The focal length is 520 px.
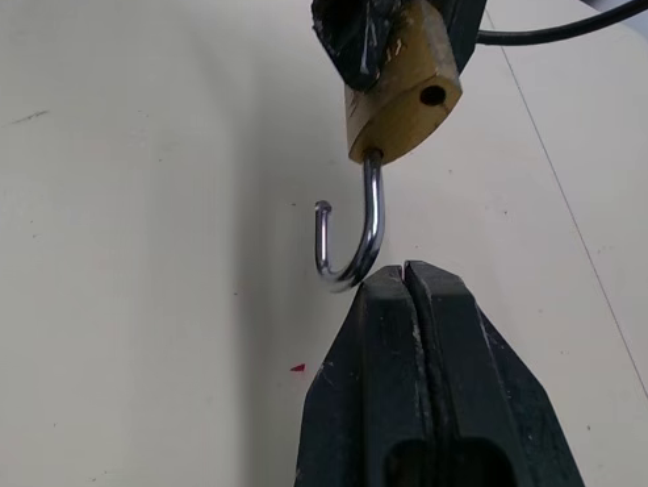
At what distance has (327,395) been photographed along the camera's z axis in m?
0.066

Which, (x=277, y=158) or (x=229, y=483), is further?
(x=277, y=158)

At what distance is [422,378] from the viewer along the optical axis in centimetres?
6.5

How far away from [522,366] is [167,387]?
14.2 centimetres

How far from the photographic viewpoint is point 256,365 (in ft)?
0.659

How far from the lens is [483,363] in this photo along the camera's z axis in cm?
6.5

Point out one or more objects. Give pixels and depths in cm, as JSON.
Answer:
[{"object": "brass padlock", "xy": [402, 95], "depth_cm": 8.8}]

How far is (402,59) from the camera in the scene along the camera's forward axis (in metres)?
0.088

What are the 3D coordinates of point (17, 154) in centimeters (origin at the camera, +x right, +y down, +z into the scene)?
(-11.8, -3.5, 20.4)

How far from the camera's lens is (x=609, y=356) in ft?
1.016

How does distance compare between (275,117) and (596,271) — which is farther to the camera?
(596,271)

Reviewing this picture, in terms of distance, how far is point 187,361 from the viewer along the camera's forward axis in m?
0.189

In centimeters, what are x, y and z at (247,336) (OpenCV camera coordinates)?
(-3.0, 3.6, 20.5)

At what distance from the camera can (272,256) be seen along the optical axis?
0.231m

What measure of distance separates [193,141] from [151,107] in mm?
25

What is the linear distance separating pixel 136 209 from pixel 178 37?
0.119 m

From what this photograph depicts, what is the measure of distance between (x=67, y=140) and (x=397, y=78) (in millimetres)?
175

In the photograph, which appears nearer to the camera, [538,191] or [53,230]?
[53,230]
